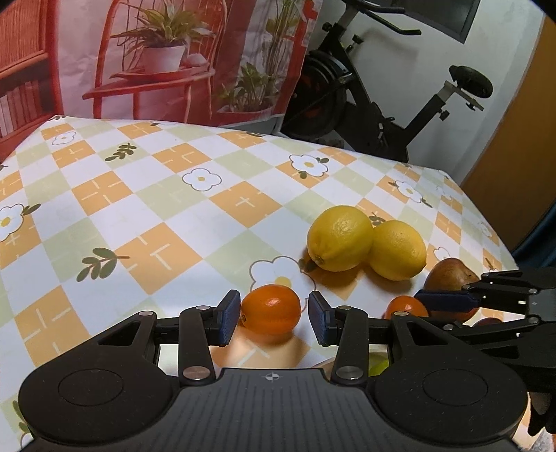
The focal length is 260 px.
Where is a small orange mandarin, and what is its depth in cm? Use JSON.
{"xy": [271, 309], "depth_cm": 16.1}
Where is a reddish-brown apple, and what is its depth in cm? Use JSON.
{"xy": [450, 278], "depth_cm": 19.5}
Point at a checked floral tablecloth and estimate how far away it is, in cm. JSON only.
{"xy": [146, 216], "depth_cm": 22.5}
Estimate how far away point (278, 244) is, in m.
0.243
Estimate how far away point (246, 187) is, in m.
0.288
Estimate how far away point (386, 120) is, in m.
0.871
